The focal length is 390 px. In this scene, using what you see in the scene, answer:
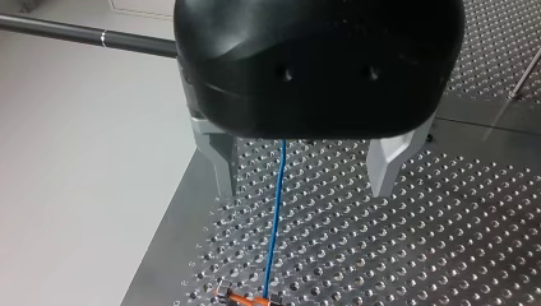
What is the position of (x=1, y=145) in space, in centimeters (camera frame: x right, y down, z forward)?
(-104.8, -6.1, 149.7)

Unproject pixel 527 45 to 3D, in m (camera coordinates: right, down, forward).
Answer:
(0.427, -0.196, 0.653)

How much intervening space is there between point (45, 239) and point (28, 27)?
801mm

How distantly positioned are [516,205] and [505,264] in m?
0.083

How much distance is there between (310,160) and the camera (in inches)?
18.73

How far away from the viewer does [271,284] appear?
1.223 feet

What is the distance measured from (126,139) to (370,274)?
4.416 feet

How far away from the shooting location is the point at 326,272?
382 millimetres

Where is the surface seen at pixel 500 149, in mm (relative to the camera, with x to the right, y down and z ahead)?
(289, -15, 496)

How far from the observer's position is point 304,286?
0.372 meters

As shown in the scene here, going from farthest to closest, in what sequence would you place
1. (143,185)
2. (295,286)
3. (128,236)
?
(143,185), (128,236), (295,286)

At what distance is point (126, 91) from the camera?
1.704m

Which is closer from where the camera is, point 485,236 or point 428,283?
point 428,283

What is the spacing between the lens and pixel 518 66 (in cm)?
61.3

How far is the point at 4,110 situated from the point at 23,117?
0.352 ft

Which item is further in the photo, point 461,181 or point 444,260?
point 461,181

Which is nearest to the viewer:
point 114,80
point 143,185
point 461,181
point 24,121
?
point 461,181

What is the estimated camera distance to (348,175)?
1.517ft

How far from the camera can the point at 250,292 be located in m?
0.367

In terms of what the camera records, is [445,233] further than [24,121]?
No

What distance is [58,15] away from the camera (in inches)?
75.34

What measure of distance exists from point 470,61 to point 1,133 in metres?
1.666

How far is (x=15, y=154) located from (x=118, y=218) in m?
0.518
